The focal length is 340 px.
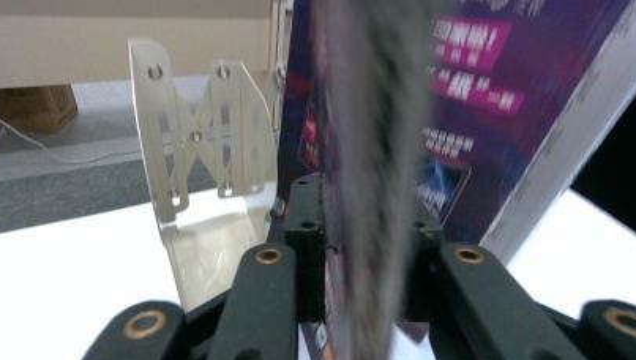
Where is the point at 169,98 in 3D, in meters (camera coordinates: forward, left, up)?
(0.257, 0.111, 0.061)

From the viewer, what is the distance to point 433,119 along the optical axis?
211 mm

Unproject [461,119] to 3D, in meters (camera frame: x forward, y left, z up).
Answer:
(0.198, -0.084, 0.035)

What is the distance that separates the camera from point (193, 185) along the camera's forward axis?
0.355 m

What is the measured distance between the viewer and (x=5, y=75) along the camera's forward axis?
113.1 cm

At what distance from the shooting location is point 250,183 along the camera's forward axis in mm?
330

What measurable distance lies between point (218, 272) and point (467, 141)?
21.9 centimetres

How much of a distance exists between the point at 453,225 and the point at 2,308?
0.318 m

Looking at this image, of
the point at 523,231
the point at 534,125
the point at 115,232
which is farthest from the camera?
the point at 115,232

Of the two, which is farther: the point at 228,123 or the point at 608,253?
the point at 608,253

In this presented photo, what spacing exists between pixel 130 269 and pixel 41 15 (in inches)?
48.25

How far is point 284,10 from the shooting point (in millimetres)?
1438

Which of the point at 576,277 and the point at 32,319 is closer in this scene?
the point at 32,319

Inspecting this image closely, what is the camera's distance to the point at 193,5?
1262 millimetres

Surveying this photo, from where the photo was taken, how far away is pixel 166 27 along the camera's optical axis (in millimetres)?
1265

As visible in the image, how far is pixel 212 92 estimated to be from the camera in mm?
267

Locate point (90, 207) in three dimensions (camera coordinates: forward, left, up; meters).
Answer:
(1.233, 0.820, -0.100)

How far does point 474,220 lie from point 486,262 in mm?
148

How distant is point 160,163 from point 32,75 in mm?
1267

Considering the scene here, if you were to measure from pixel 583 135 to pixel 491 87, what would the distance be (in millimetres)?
65

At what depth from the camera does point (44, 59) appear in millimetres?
1149

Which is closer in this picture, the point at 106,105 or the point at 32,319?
the point at 32,319

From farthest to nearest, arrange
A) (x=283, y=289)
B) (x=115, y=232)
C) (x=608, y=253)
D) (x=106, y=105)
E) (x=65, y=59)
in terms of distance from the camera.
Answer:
(x=106, y=105) > (x=65, y=59) > (x=608, y=253) > (x=115, y=232) > (x=283, y=289)
